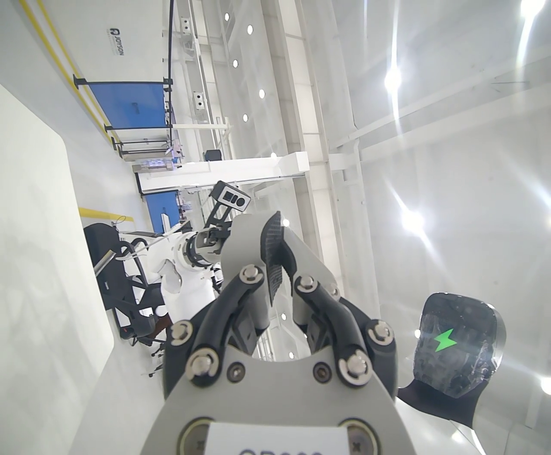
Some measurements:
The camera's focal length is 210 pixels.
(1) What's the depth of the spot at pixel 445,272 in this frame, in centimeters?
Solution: Approximately 319.2 centimeters
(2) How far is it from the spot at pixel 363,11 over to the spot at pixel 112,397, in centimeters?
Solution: Approximately 634.6 centimeters
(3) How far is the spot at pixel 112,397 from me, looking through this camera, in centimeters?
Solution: Approximately 168.6 centimeters
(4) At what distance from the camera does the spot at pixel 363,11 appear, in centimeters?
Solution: Approximately 334.3 centimeters
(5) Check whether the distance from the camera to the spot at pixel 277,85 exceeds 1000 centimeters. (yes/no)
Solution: No
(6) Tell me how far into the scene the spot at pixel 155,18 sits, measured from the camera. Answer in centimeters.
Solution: Approximately 170.4 centimeters
